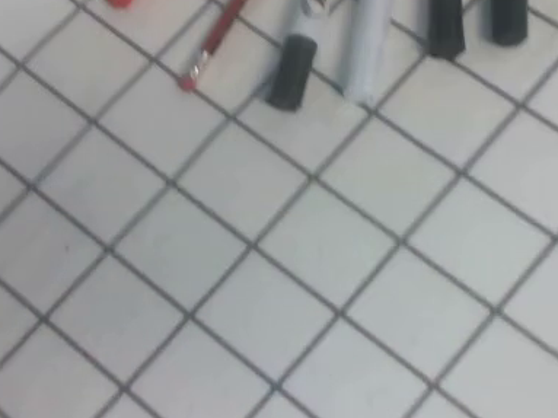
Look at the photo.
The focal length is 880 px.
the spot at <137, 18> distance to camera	0.419 metres
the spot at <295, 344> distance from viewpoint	0.356 metres
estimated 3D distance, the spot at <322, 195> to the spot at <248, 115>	0.051 metres
